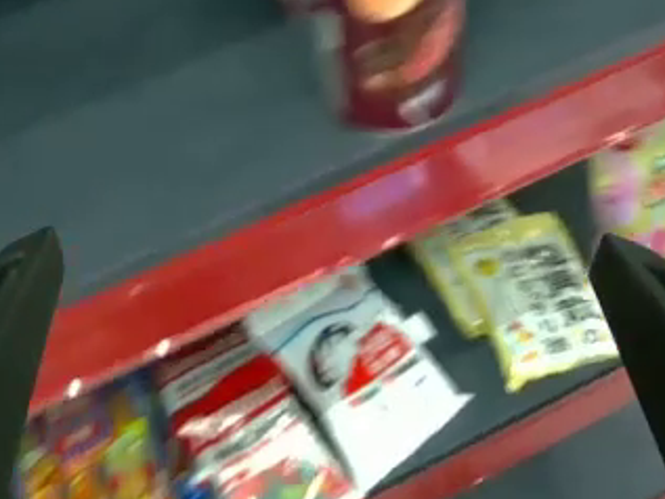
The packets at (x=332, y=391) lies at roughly 27 in from the camera.
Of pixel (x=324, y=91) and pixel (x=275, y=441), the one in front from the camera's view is pixel (x=324, y=91).
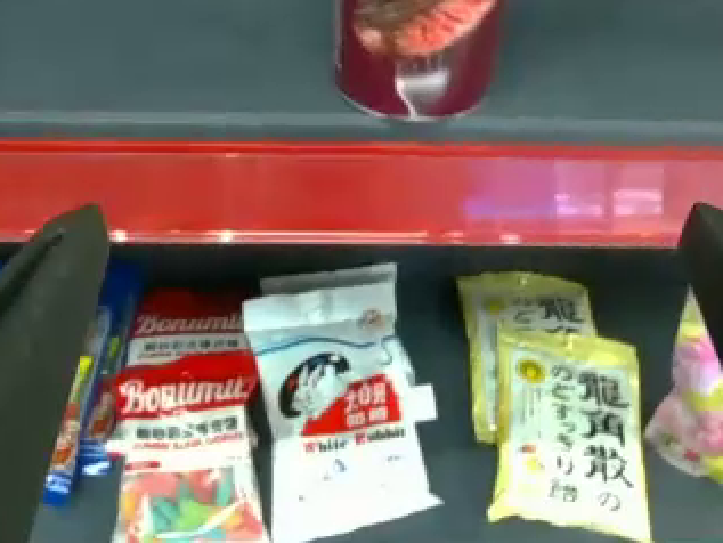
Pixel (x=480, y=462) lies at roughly 26 in from the camera.
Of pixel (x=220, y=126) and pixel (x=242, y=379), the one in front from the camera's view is pixel (x=220, y=126).
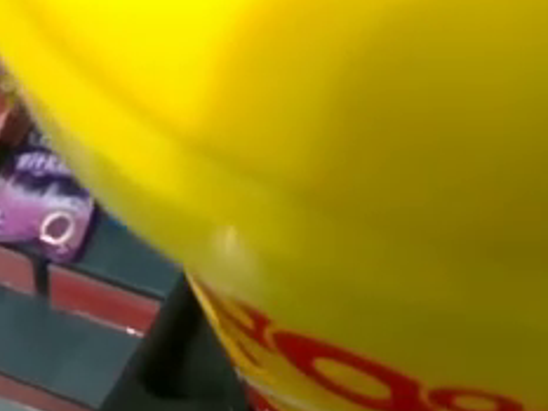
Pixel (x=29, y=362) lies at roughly 44 in from the camera.
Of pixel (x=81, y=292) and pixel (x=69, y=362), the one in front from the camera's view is pixel (x=81, y=292).
